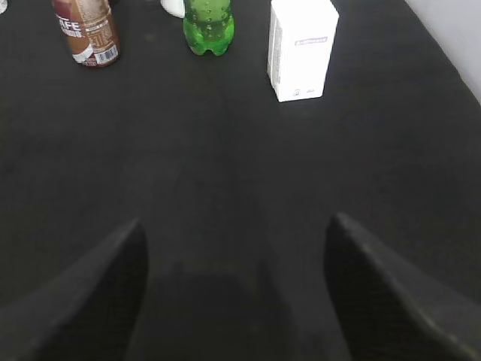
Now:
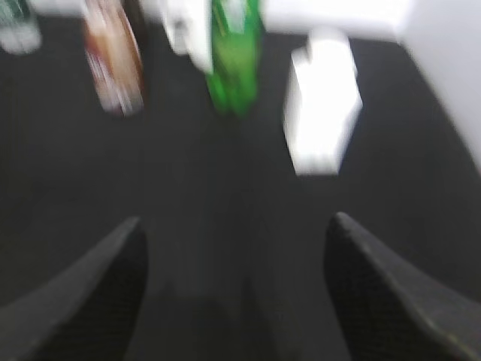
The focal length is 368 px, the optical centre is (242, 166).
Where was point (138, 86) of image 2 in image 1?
[111, 35]
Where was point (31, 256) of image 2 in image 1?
[19, 209]
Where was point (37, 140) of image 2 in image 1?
[12, 99]
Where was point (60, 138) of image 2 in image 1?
[36, 95]
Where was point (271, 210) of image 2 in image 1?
[258, 147]
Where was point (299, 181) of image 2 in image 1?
[286, 118]
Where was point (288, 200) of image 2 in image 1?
[274, 136]
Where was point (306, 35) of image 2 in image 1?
out of view
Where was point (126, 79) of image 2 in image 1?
[97, 27]
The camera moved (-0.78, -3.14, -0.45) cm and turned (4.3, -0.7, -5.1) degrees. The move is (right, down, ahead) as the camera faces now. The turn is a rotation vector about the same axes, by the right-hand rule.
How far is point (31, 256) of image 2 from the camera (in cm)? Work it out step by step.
In image 1: (19, 209)
Lens distortion: small
With the camera's turn undone = (19, 209) rotated by (-4.3, 0.7, 5.1) degrees = (19, 217)
Disparity in y = 217 − 256 = -39 px
Pixels from centre = 217 − 166 = 51 px
Depth = (focal length × move down − pixels from centre × move ahead) ÷ disparity = (368 × (-3.14) − 51 × (-0.45)) ÷ (-39) = (-1155.52 − (-22.95)) ÷ (-39) = -1132.57 ÷ (-39) = 29.0 cm
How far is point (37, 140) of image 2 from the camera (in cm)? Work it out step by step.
In image 1: (12, 99)
Lens distortion: small
With the camera's turn undone = (12, 99) rotated by (-4.3, 0.7, 5.1) degrees = (27, 108)
Disparity in y = 108 − 140 = -32 px
Pixels from centre = 108 − 166 = -58 px
Depth = (focal length × move down − pixels from centre × move ahead) ÷ disparity = (368 × (-3.14) − (-58) × (-0.45)) ÷ (-32) = (-1155.52 − 26.1) ÷ (-32) = -1181.62 ÷ (-32) = 36.9 cm
